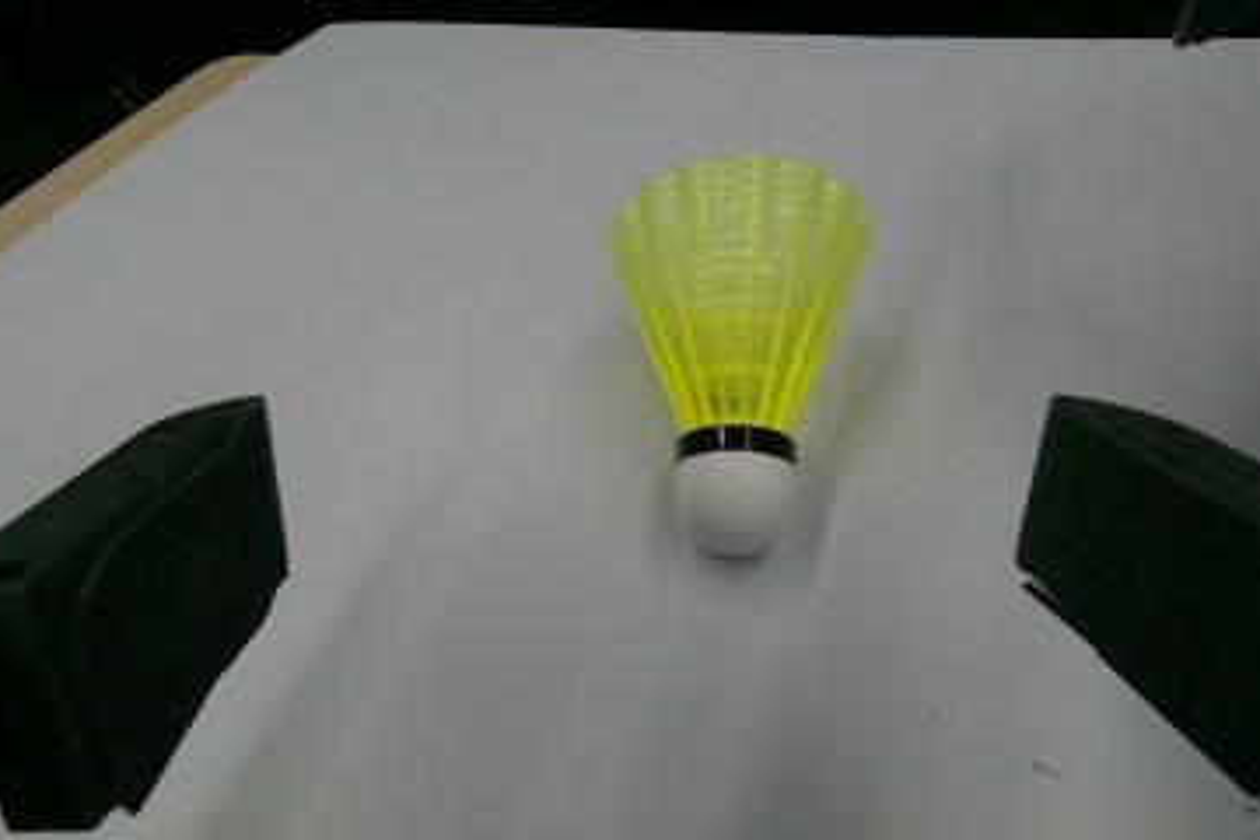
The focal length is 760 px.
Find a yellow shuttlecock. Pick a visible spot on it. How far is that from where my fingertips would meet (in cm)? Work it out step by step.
Where the fingertips would meet: pixel (666, 433), depth ≈ 11.2 cm
Yellow shuttlecock: pixel (740, 236), depth ≈ 16.5 cm
Ahead = object depth − fingertip depth = 16.5 − 11.2 = 5.3 cm
Right of the fingertips ≈ 2.1 cm
Down from the fingertips ≈ -4.2 cm
Straight-line distance = √(ahead² + right² + down²) = √(5.3² + 2.1² + (-4.2)²) = 7.1 cm
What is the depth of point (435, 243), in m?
0.27
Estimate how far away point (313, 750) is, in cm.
15.5
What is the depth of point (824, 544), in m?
0.17
